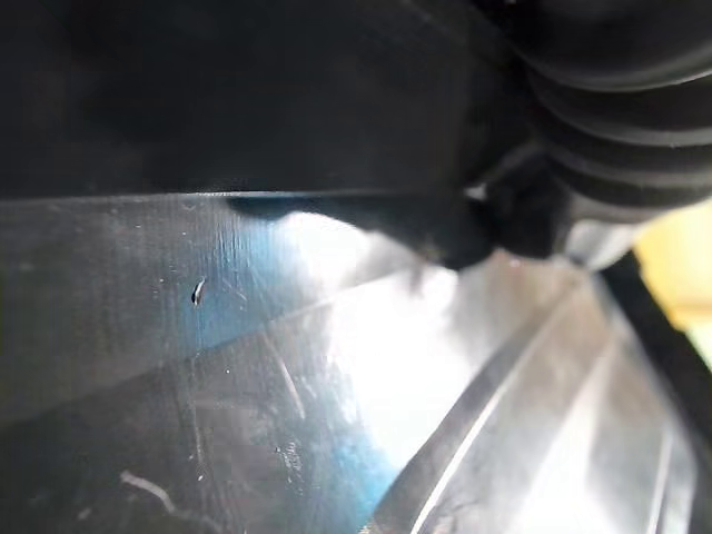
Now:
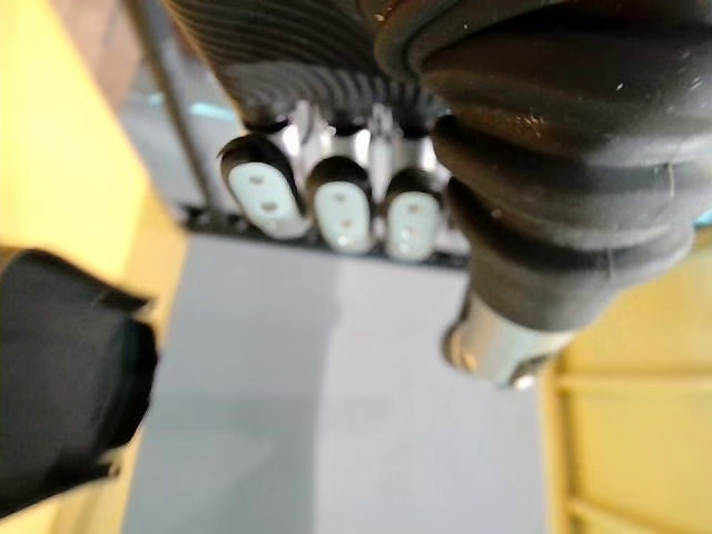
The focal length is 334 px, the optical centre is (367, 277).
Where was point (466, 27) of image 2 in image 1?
on the gripper
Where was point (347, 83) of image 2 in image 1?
moved
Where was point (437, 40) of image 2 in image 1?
on the gripper
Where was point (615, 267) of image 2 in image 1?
moved
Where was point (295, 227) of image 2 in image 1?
moved
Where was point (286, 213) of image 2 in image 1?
moved
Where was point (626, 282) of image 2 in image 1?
moved
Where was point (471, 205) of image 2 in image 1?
on the gripper
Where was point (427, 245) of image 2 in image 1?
moved
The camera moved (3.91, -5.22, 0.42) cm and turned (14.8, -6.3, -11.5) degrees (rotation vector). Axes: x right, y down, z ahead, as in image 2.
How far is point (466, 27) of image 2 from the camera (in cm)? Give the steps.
Match in image 1: it moves with the camera, so can't triangulate
Depth by eye: about 5.0 cm
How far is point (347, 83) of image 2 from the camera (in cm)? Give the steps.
Match in image 1: it moved, so can't triangulate
Depth by eye: about 8.1 cm
